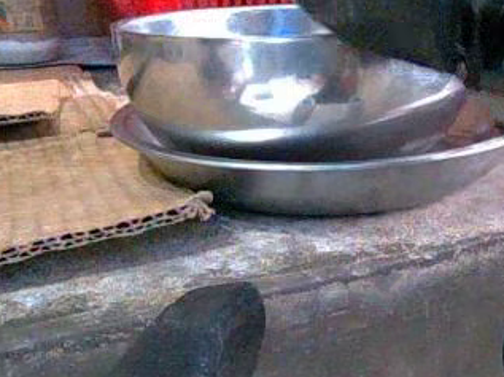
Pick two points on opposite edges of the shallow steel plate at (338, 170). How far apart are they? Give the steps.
Actual span ≈ 12.6 cm
Edge pixels: (141, 157), (474, 180)
Span in pixels = √((474 − 141)² + (180 − 157)²) = 334 px
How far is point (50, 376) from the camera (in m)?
0.169
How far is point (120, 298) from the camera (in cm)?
18.4
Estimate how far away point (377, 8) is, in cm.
16.1
